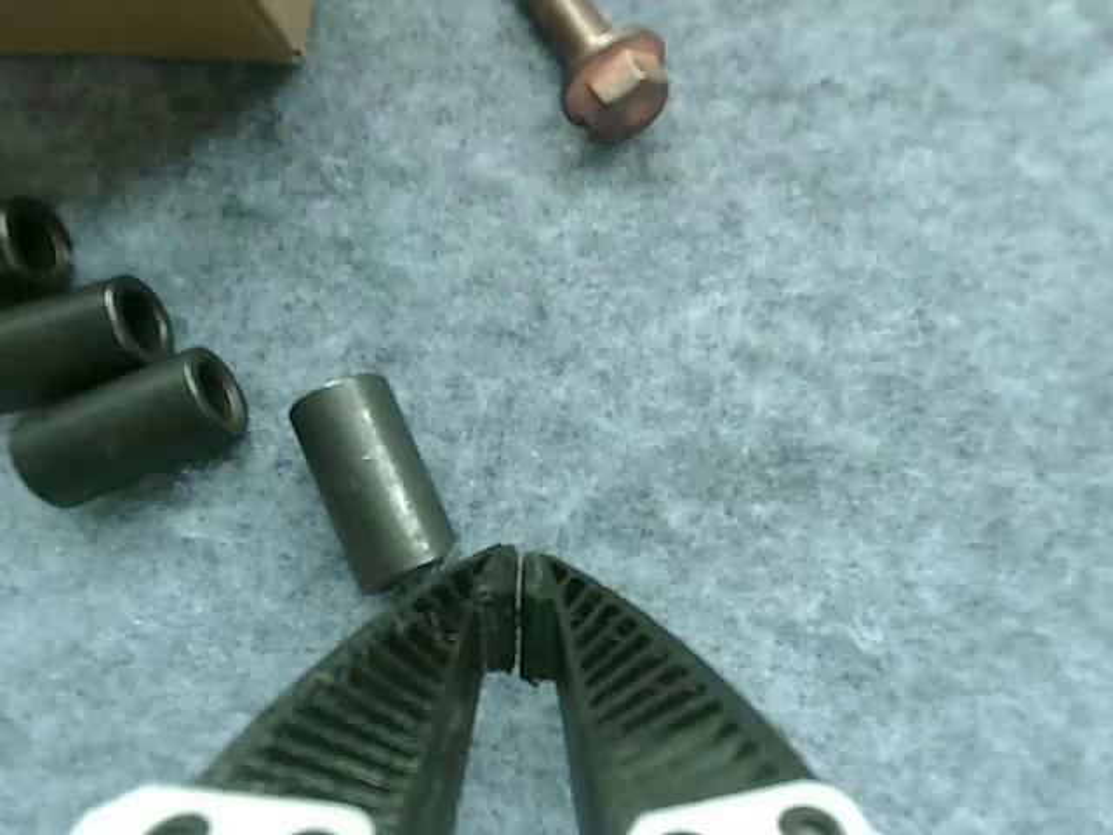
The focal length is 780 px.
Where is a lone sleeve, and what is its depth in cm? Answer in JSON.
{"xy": [369, 482], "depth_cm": 12.9}
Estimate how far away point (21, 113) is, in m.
0.160
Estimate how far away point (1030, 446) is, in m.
0.132
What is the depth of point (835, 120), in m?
0.143
